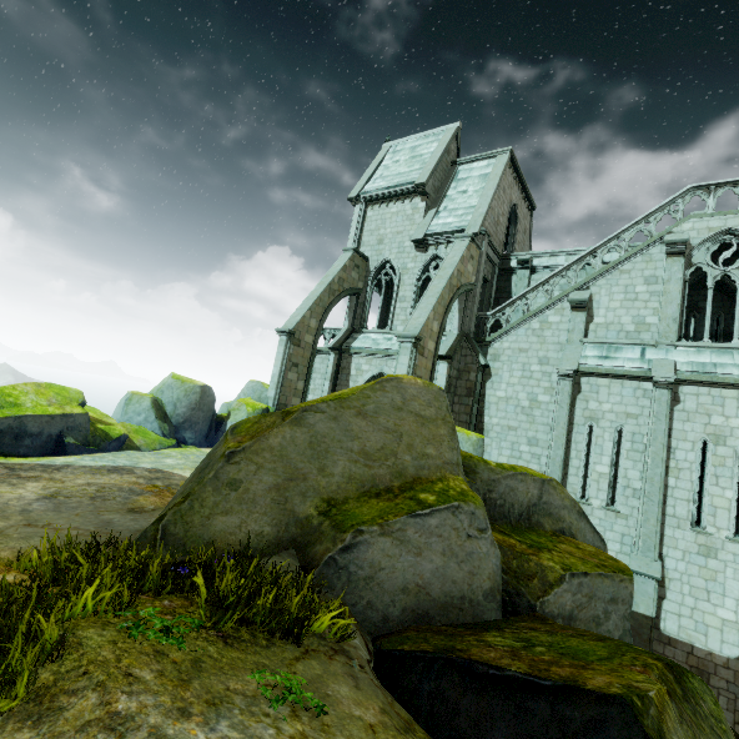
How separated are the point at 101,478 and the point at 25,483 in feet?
4.64

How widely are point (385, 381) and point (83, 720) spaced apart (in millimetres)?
6227

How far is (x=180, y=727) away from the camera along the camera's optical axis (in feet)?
6.57

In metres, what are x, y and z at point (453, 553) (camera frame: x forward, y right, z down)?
(5.61, 1.18, 2.56)

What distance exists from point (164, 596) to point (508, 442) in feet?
54.9

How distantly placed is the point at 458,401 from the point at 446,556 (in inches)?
553

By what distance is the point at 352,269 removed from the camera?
75.5 ft

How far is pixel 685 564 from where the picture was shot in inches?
527

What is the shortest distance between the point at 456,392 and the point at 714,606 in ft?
37.1

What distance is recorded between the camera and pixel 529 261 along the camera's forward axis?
2147cm

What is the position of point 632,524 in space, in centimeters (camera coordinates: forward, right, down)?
(1441, 937, 553)

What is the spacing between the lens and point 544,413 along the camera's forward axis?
17.6 metres

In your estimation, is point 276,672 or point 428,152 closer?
point 276,672

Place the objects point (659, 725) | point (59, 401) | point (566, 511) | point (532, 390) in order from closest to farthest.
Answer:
point (659, 725), point (566, 511), point (59, 401), point (532, 390)

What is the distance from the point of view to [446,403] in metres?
7.95

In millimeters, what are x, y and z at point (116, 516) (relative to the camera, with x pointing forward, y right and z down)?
(6626, -4215, 2439)

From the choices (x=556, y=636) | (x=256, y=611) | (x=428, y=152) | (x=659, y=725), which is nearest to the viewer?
(x=659, y=725)

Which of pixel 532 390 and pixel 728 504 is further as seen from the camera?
pixel 532 390

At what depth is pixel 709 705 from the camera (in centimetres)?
391

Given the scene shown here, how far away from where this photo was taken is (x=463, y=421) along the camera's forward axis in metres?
18.9

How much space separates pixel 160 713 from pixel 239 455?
4241mm

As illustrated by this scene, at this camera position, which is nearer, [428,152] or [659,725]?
[659,725]

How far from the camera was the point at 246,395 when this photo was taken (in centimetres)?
1939
